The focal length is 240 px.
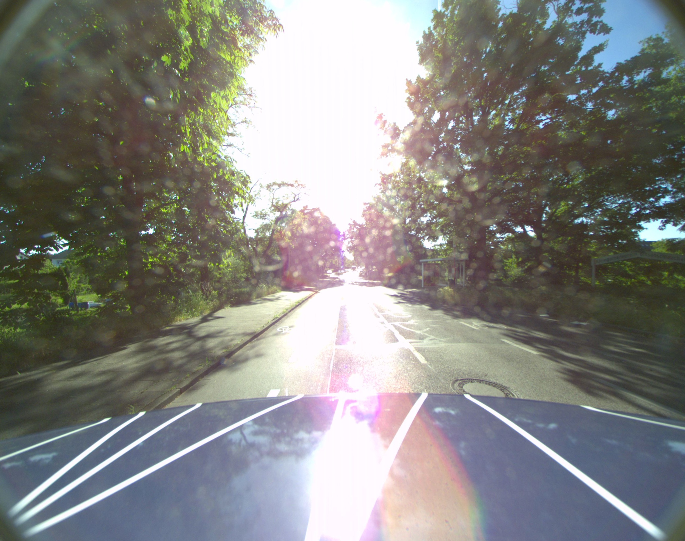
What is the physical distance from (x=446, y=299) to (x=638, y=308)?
606cm

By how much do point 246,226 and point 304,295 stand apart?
7491 millimetres

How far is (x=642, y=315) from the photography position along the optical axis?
7075 millimetres

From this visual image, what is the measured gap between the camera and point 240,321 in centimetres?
798

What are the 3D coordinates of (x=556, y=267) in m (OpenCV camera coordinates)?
(16.34, -0.46, 18.46)

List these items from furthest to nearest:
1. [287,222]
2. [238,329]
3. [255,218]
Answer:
[255,218], [287,222], [238,329]

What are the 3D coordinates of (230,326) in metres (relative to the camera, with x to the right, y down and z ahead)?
(-3.43, 1.62, 7.28)

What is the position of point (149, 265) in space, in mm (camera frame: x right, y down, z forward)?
(-7639, -292, 9432)

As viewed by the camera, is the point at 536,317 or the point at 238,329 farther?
the point at 536,317

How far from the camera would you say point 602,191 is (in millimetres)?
7758

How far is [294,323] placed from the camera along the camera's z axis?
26.9 feet

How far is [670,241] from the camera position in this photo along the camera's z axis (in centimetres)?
1410

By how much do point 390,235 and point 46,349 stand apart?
924 inches

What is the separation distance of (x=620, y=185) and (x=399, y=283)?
19.5 m

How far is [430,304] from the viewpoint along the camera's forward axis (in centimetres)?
1278

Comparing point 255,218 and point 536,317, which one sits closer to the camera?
point 536,317

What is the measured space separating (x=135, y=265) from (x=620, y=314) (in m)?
15.2

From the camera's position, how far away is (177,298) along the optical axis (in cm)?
885

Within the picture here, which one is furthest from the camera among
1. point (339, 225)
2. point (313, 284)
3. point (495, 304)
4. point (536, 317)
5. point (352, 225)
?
point (339, 225)

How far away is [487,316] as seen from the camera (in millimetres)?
9121

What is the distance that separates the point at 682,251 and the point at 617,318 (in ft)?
48.6

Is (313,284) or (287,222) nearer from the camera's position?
(287,222)

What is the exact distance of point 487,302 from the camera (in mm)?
10661
